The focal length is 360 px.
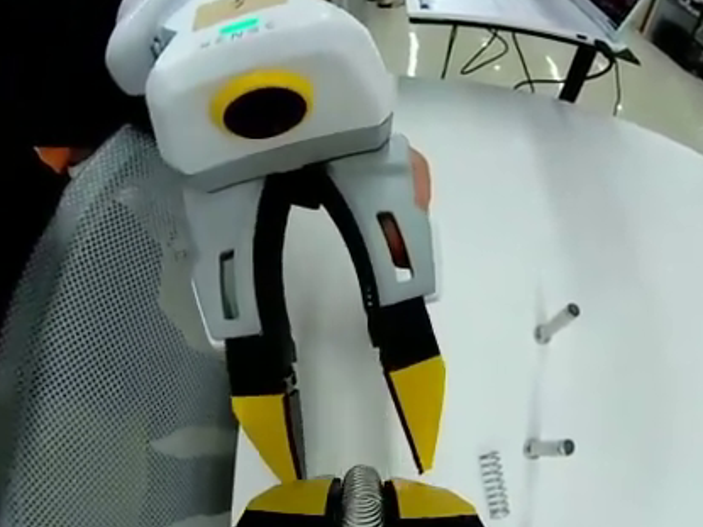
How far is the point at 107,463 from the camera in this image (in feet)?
0.57

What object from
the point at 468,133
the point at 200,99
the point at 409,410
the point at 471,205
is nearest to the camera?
the point at 200,99

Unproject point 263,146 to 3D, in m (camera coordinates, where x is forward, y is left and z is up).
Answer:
(0.108, 0.027, 0.038)

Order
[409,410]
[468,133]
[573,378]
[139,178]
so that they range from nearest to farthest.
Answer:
1. [409,410]
2. [139,178]
3. [573,378]
4. [468,133]

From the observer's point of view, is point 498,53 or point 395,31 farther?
point 395,31

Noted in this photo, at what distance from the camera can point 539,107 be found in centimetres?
43.1

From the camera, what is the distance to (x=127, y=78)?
89 mm

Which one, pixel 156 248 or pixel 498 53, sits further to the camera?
pixel 498 53

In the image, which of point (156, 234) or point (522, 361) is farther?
point (522, 361)

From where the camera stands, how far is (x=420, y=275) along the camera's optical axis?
12.8 cm

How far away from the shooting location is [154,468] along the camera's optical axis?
0.21 meters

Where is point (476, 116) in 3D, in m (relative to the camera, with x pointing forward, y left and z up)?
(0.416, -0.157, 0.195)

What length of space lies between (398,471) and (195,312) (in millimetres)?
202

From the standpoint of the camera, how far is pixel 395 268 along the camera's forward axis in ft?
0.43

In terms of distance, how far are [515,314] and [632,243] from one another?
0.19 meters

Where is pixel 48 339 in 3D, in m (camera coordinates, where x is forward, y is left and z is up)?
(0.161, 0.189, -0.037)

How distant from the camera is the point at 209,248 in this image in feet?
0.43

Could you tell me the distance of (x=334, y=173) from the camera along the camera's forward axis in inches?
5.21

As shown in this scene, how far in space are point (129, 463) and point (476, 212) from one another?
0.37 metres

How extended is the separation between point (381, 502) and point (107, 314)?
20.8 cm

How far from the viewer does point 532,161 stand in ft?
1.23

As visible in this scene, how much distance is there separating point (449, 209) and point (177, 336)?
0.886 ft

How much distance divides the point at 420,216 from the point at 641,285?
32.4cm
